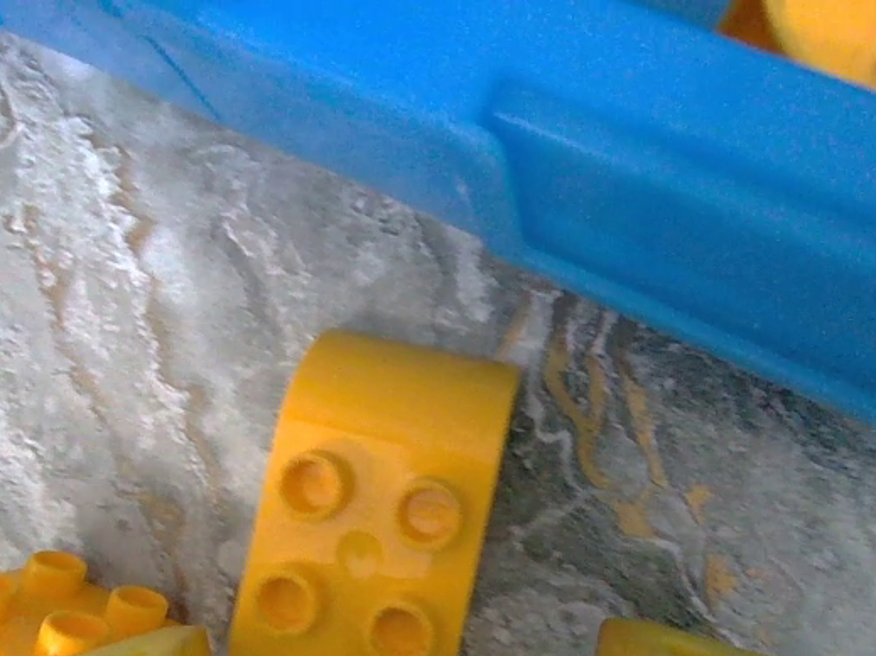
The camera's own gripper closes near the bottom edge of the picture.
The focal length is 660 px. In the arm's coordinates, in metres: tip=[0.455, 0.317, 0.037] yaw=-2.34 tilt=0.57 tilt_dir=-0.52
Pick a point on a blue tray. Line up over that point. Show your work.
Blue tray: at (738, 198)
Where the gripper would land: (404, 654)
Gap right in the image: about 0.035 m
Gap up in the image: about 0.048 m
Image right, in the arm's axes = (cos(yaw), sin(yaw)) = (cos(-2.34), sin(-2.34)) = (-0.696, -0.718)
Image up, in the arm's axes = (-sin(yaw), cos(yaw)) = (0.718, -0.696)
Move = gap right * image right + gap up * image up = 0.035 * (-0.696, -0.718) + 0.048 * (0.718, -0.696) = (0.010, -0.059) m
Goal = tip + move = (0.455, 0.317) + (0.010, -0.059) = (0.465, 0.258) m
Distance to move = sqrt(0.010^2 + (-0.059)^2) = 0.060 m
Lined up before moving (within 0.02 m)? 0.060 >= 0.02, so no
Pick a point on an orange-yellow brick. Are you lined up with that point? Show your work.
Orange-yellow brick: at (392, 429)
Where the gripper would land: (404, 654)
Gap right in the image: about 0.000 m
Gap up in the image: about 0.032 m
Image right, in the arm's axes = (cos(yaw), sin(yaw)) = (cos(-2.34), sin(-2.34)) = (-0.696, -0.718)
Image up, in the arm's axes = (-sin(yaw), cos(yaw)) = (0.718, -0.696)
Move = gap right * image right + gap up * image up = 0.000 * (-0.696, -0.718) + 0.032 * (0.718, -0.696) = (0.023, -0.022) m
Goal = tip + move = (0.455, 0.317) + (0.023, -0.022) = (0.478, 0.295) m
Distance to move = sqrt(0.023^2 + (-0.022)^2) = 0.032 m
Lined up (within 0.02 m)? 0.032 >= 0.02, so no
